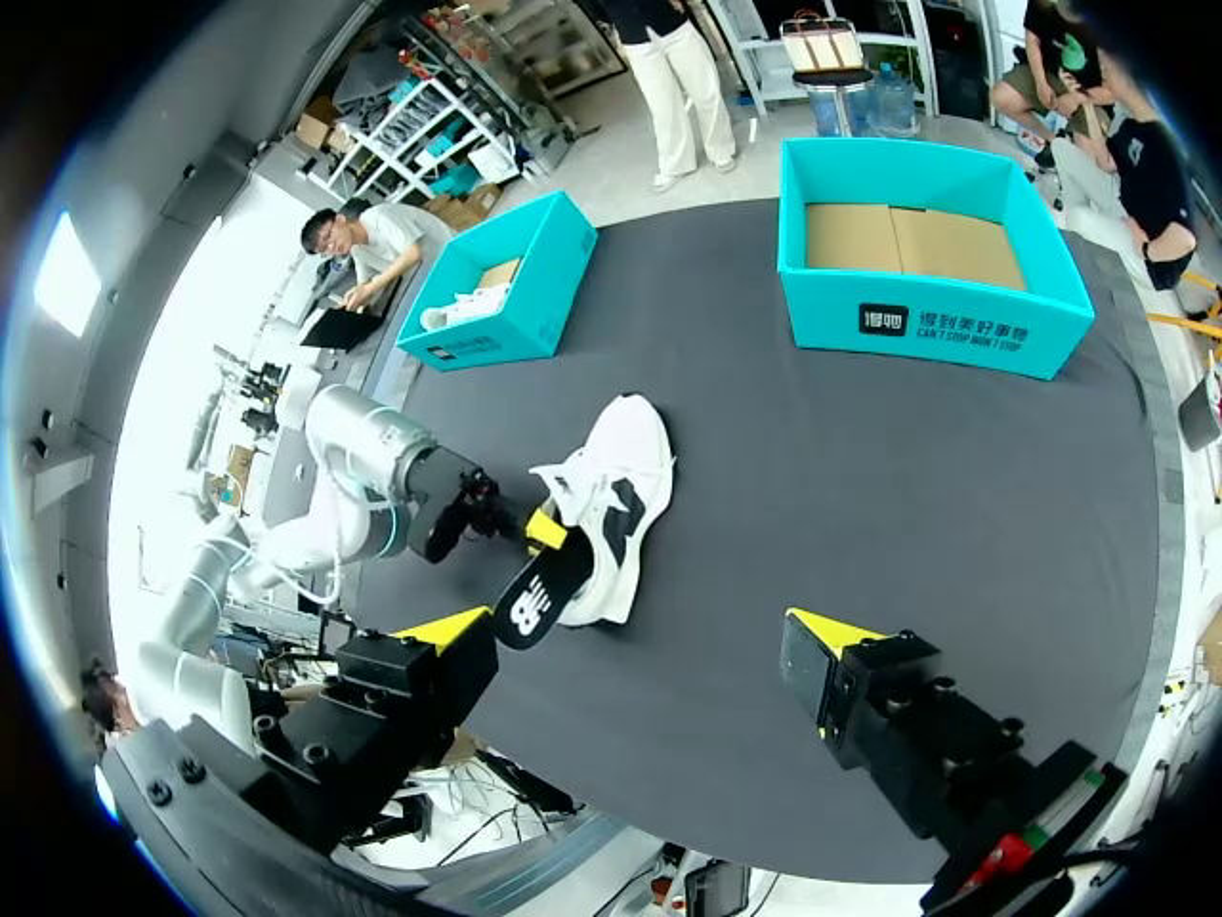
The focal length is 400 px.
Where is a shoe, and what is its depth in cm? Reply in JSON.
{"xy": [629, 469], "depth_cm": 46.4}
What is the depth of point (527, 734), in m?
0.48
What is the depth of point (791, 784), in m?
0.32
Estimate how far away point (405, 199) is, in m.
3.12
